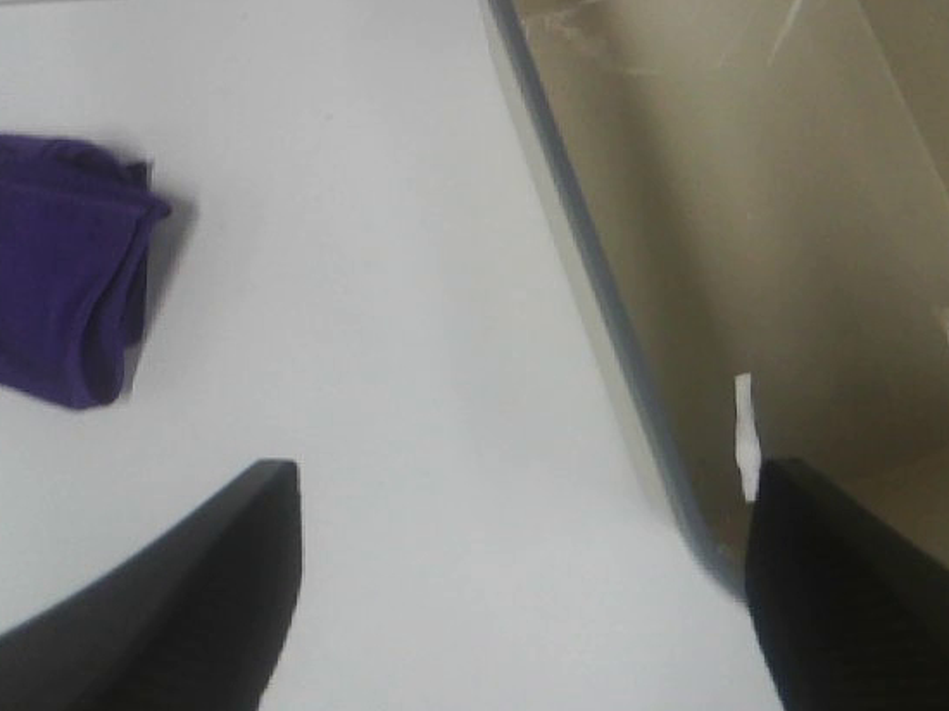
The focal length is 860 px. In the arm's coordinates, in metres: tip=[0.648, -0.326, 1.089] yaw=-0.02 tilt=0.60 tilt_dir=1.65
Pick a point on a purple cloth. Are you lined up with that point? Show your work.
Purple cloth: pixel (68, 216)
Going straight down, the gripper lands at: (553, 511)
Error right in the image ≈ -0.248 m
Error up in the image ≈ 0.149 m
Image right, in the arm's axes = (cos(yaw), sin(yaw)) = (cos(-0.02), sin(-0.02)) = (1.000, -0.020)
Image up, in the arm's axes = (-sin(yaw), cos(yaw)) = (0.020, 1.000)
Move = error right × image right + error up × image up = -0.248 × (1.000, -0.020) + 0.149 × (0.020, 1.000) = (-0.245, 0.154) m
Target = tip + move = (0.648, -0.326) + (-0.245, 0.154) = (0.403, -0.172) m
Distance to move = √((-0.245)² + 0.154²) = 0.289 m
Lined up (within 0.02 m)? 0.289 ≥ 0.02, so no
